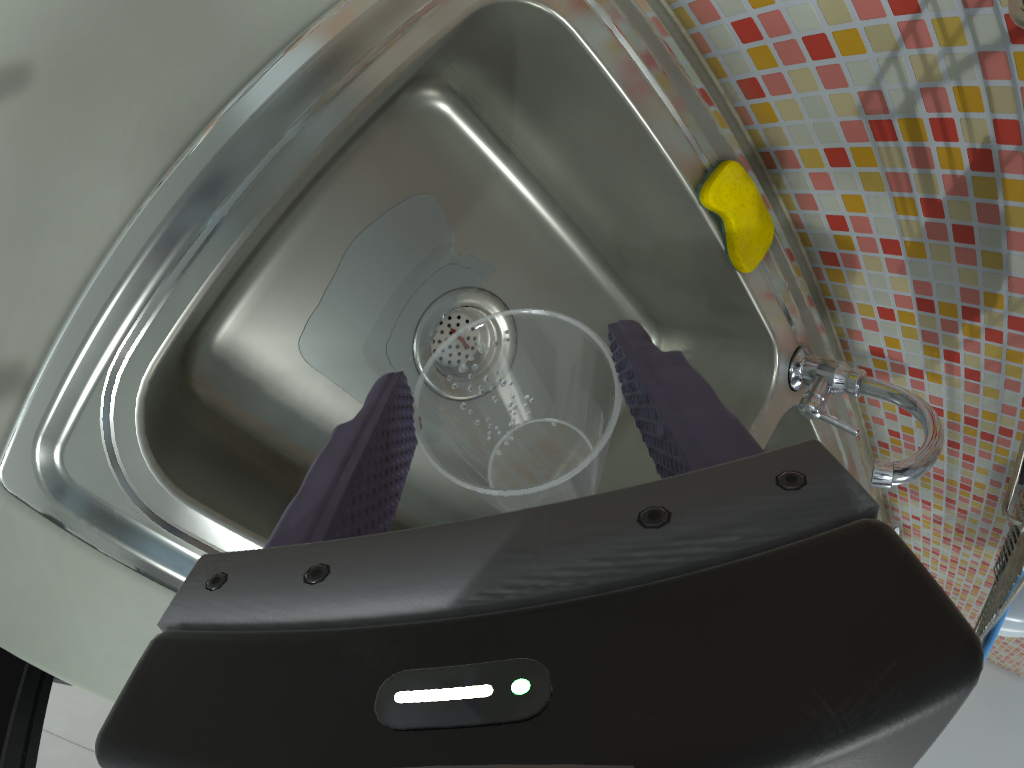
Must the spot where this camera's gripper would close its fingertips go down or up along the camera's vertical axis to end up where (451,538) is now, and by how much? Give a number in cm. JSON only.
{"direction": "down", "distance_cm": 2.5}

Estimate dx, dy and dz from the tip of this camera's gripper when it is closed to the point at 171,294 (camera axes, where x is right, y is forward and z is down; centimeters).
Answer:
(-16.6, 2.6, -4.1)

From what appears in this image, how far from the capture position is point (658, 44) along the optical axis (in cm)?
31.2

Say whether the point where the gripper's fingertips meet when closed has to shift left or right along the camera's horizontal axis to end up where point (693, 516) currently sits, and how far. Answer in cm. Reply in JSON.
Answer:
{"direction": "right", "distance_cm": 2.5}

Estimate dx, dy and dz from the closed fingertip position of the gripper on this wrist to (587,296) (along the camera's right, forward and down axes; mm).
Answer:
(85, 381, -95)

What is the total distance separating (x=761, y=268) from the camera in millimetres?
431

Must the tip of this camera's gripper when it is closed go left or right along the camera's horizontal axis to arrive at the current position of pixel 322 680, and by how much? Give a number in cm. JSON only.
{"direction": "left", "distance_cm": 2.2}

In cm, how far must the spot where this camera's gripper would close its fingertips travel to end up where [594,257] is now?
39.8

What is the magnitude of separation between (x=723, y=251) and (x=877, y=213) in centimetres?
14.9

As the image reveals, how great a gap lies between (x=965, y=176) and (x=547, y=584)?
416 mm

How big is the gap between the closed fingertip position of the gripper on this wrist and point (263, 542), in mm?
187

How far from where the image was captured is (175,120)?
0.621ft

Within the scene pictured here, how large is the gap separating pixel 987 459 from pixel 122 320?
34.08 inches

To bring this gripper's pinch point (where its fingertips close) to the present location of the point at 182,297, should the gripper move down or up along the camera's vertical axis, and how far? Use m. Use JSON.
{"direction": "up", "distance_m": 0.040}

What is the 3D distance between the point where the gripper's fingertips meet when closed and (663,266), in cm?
35.5

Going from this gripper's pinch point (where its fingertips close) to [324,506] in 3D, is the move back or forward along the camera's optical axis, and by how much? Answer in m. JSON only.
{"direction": "back", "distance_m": 0.076}

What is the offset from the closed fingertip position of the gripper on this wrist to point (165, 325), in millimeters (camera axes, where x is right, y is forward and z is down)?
(-170, 28, -26)

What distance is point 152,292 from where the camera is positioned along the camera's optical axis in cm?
20.4

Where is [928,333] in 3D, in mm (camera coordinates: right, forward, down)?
(429, 410, -52)

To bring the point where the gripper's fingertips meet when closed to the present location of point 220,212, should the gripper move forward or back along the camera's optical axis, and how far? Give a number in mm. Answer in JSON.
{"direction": "forward", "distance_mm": 28}
